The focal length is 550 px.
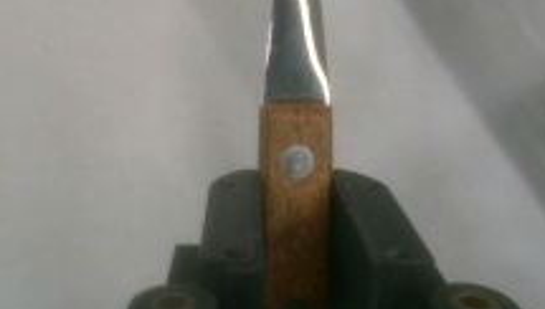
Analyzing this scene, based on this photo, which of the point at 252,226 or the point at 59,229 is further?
the point at 59,229

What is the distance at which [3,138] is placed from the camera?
6.06 inches

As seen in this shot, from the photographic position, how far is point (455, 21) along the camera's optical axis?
0.535 feet

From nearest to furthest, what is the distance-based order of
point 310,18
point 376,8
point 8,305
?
point 310,18 < point 8,305 < point 376,8

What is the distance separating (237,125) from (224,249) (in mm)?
87

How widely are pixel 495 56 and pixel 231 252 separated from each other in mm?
120

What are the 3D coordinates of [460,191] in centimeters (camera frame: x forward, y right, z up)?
(15.2, 5.1, -1.0)

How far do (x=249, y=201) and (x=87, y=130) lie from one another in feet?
0.286

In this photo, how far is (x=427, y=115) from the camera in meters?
0.157

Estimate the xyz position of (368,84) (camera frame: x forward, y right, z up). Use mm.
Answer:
(158, 27, 20)

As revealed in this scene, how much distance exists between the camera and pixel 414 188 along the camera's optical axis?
5.98 inches

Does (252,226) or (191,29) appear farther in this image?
(191,29)

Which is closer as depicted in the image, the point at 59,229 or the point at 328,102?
the point at 328,102

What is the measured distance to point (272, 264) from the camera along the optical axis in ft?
0.277

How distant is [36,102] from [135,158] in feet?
0.111

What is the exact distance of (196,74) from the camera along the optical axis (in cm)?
15.9

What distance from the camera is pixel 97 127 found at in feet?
0.508

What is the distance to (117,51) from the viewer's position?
0.160 m

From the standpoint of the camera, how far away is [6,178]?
15.1 cm

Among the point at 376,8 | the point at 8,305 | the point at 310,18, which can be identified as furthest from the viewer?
the point at 376,8

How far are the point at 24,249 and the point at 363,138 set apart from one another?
9.9 cm

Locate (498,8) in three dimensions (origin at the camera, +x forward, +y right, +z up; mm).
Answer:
(164, 65, 42)
